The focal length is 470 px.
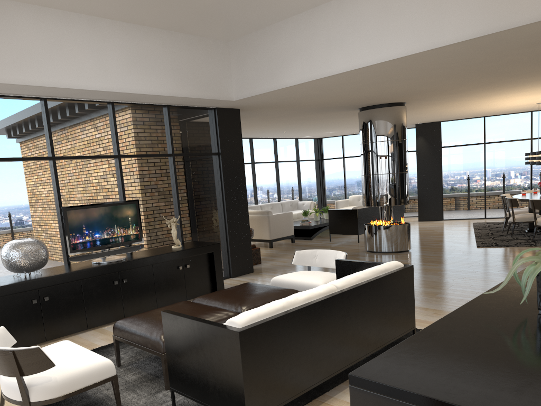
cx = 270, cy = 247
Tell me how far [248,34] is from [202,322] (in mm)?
4904

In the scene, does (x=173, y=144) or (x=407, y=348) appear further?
(x=173, y=144)

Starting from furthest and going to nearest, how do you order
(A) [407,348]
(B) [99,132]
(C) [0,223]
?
(B) [99,132], (C) [0,223], (A) [407,348]

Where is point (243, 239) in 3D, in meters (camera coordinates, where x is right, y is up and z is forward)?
(-0.46, 0.13, 7.83)

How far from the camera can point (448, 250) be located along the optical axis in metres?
8.59

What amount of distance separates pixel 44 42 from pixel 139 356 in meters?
3.44

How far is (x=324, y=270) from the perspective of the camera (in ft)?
25.4

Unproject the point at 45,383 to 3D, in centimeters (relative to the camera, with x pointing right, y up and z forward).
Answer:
(-145, -88, 301)

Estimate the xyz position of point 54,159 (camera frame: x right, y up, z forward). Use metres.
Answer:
(-2.62, 1.07, 5.64)

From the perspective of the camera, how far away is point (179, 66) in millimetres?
6133

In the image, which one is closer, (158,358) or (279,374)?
(279,374)

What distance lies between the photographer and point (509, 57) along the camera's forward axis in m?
5.36

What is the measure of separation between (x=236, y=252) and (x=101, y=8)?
3968 mm

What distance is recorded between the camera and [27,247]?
16.1ft

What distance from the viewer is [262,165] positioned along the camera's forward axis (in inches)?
539

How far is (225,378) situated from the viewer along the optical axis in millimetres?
2796

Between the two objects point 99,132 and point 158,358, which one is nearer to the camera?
point 158,358

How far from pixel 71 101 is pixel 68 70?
27.7 inches

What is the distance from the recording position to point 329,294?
330 centimetres

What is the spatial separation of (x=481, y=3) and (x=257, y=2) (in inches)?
102

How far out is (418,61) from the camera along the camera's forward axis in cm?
520

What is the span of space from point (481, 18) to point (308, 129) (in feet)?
25.7

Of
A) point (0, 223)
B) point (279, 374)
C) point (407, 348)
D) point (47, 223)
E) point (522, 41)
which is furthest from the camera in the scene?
point (47, 223)
